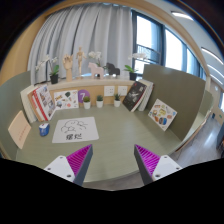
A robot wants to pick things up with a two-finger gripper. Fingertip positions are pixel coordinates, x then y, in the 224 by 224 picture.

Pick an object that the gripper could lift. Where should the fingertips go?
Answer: [[38, 132], [49, 131]]

